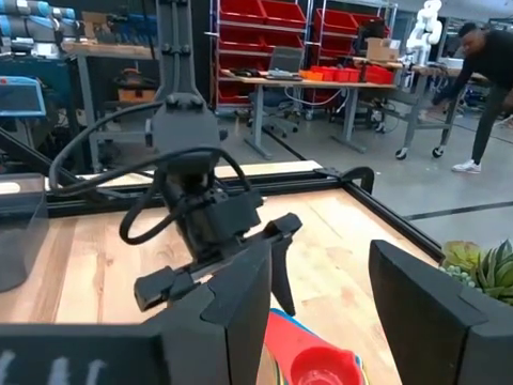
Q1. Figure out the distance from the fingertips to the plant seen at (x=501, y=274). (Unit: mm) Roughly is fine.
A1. 355 millimetres

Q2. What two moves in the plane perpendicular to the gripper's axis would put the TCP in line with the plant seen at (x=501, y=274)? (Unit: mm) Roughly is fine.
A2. right 225 millimetres and down 158 millimetres

